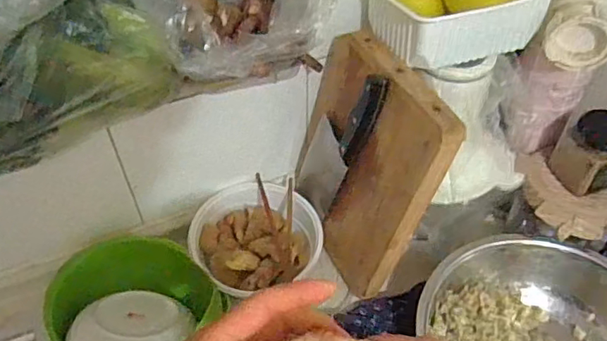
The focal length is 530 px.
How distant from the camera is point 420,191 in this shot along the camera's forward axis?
54.2 centimetres

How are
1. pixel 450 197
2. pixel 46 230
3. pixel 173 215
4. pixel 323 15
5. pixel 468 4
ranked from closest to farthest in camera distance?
1. pixel 323 15
2. pixel 468 4
3. pixel 450 197
4. pixel 46 230
5. pixel 173 215

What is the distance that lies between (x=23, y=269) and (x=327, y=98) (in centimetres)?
46.7

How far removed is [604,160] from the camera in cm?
61.8

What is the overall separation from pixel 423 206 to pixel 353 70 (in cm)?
16.7

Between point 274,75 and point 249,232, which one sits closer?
point 274,75

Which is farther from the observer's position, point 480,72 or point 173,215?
point 173,215

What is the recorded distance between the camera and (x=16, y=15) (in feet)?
1.140

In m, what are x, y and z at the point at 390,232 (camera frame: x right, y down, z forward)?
(0.094, 0.068, 0.593)

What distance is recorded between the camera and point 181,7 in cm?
50.8

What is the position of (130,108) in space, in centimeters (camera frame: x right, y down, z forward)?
(-18.0, -6.4, 53.0)

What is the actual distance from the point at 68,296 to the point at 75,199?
12.4cm

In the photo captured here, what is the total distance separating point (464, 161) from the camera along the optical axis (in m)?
0.629

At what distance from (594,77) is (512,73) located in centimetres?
12.9

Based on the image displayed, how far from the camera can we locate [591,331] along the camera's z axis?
65.3 cm

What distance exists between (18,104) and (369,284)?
0.437m

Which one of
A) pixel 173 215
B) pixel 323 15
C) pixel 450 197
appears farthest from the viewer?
pixel 173 215

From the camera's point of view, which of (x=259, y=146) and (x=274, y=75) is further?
(x=259, y=146)

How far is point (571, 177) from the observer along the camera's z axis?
2.126 ft

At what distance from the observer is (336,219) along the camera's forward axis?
67.1cm

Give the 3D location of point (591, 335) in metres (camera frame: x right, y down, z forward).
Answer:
(0.336, 0.194, 0.652)

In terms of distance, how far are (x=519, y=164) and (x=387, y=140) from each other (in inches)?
9.11

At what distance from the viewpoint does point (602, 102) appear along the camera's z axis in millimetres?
664
